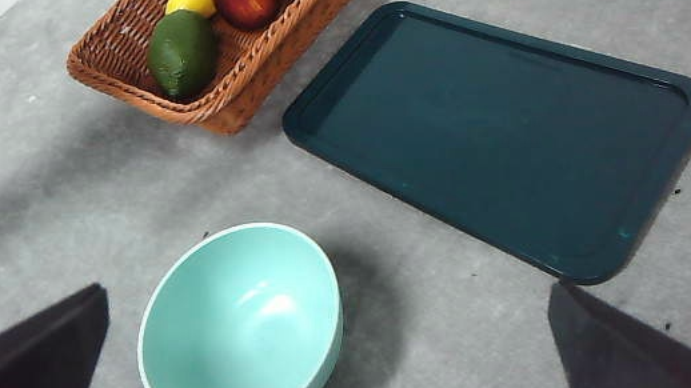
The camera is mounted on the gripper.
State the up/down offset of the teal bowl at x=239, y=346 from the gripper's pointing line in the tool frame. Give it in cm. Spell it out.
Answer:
Down by eighteen centimetres
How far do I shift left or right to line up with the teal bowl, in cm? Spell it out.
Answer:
Left by six centimetres
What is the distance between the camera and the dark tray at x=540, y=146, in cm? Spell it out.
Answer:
Forty centimetres
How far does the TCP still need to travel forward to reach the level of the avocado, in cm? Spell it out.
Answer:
Forty centimetres
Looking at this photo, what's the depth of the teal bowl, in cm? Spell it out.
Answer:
Thirty-eight centimetres
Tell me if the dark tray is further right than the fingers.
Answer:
Yes
